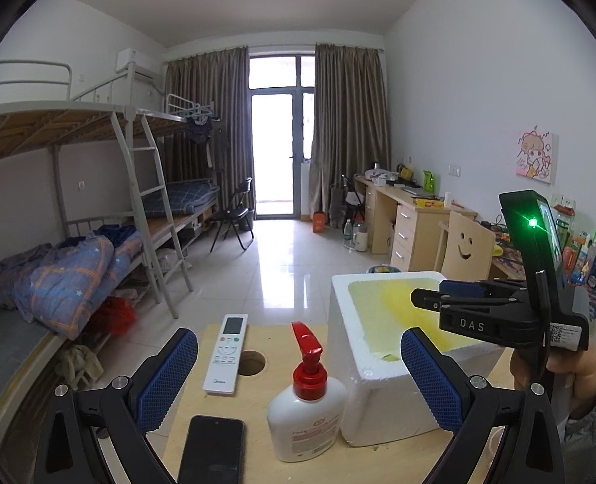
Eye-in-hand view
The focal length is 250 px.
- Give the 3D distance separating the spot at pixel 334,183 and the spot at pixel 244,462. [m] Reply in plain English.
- That's roughly 3.42 meters.
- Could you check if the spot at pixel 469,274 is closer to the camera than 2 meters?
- Yep
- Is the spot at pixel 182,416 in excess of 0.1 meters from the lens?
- Yep
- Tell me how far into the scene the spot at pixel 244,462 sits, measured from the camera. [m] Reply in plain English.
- Roughly 0.20 meters.
